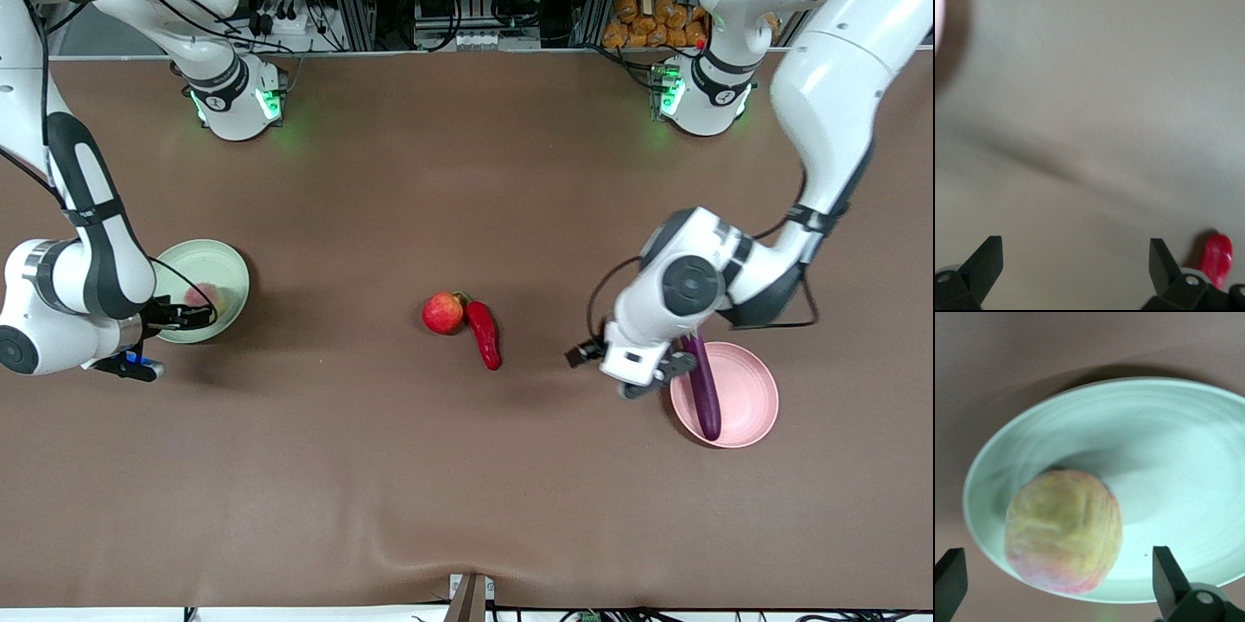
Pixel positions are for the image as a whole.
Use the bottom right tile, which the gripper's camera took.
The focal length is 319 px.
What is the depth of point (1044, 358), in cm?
17.1
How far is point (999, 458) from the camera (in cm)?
19.9
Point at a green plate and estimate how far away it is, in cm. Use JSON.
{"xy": [1210, 478], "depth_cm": 21.6}
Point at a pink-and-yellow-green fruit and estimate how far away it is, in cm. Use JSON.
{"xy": [1065, 531], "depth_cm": 18.2}
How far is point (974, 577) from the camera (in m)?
0.316
